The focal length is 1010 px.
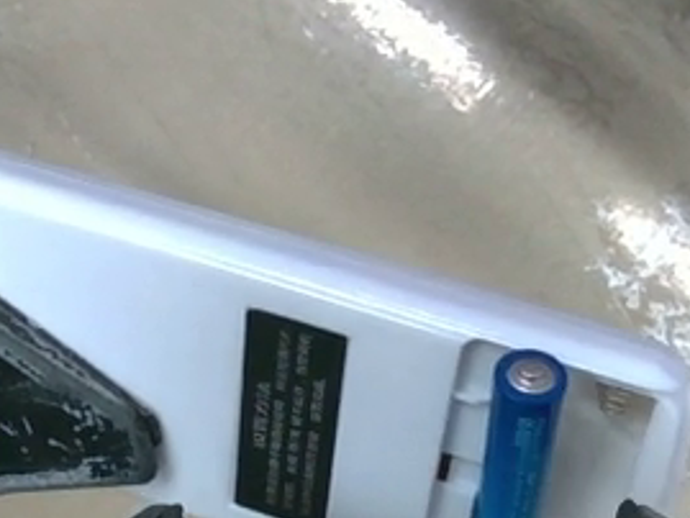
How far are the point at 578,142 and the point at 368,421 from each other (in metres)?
0.26

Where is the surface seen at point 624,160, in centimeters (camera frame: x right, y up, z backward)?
(10.5, 3.6, -38.1)

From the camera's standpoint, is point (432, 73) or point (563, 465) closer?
point (563, 465)

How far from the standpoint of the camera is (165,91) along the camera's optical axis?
41.8cm

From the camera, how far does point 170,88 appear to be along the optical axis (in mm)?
418

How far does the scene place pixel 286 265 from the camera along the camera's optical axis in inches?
6.01

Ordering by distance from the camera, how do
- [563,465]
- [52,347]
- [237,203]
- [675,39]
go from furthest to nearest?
[237,203] → [675,39] → [52,347] → [563,465]

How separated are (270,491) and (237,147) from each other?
0.859 feet

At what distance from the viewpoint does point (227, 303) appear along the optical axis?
0.514ft

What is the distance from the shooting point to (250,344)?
0.516 ft

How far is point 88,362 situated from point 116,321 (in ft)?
0.03

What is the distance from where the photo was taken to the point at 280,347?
0.15 metres

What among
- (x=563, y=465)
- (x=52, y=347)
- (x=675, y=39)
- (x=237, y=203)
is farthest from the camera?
(x=237, y=203)

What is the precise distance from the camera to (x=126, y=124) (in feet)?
1.38

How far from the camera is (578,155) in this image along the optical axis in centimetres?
38.4

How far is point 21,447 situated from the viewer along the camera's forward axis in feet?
0.57

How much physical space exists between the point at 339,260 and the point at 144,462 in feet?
0.15

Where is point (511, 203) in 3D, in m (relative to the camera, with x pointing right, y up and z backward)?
(0.064, 0.020, -0.388)

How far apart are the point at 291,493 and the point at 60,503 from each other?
28.6cm

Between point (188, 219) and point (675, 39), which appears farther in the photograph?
point (675, 39)

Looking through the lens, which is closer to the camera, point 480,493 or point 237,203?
point 480,493

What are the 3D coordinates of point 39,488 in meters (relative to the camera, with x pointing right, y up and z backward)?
(-0.053, -0.040, -0.173)
